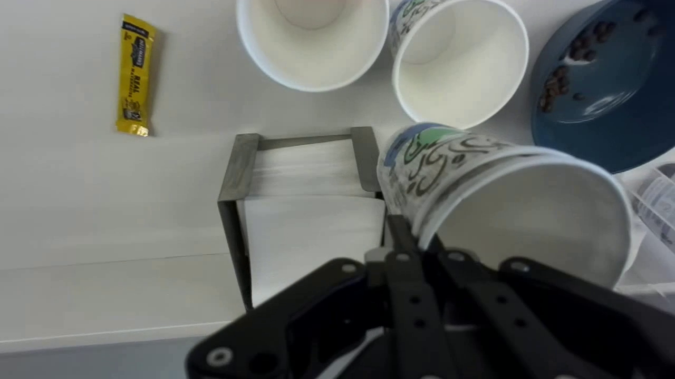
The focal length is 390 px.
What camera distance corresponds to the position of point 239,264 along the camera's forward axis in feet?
1.191

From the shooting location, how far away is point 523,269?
118mm

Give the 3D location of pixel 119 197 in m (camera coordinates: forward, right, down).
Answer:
(0.423, -0.241, 0.005)

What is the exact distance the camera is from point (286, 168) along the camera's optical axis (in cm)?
35.5

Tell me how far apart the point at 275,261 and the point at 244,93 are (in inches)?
6.43

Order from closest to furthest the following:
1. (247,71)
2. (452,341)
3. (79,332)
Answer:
1. (452,341)
2. (247,71)
3. (79,332)

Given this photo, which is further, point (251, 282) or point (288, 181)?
point (251, 282)

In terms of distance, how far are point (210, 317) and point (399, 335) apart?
38.9 centimetres

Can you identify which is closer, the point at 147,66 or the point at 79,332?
the point at 147,66

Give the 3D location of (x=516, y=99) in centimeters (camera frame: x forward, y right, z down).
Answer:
(38.6, 17.6, -9.3)

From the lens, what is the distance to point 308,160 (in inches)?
14.24

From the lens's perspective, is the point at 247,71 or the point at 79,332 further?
the point at 79,332

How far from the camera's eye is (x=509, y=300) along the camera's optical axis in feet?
0.318

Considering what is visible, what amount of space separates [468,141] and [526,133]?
290mm

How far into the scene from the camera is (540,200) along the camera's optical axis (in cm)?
17.6

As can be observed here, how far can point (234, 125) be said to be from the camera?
38.2cm

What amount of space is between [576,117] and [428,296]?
15.35 inches

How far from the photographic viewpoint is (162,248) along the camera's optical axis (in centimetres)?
47.7

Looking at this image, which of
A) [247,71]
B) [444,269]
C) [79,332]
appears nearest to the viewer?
[444,269]

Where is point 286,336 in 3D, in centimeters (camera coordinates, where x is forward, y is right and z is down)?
(9.3, -1.3, 3.4)

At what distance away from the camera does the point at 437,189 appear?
0.481 feet

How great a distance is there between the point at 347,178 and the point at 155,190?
0.731ft

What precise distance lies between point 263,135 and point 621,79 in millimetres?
359
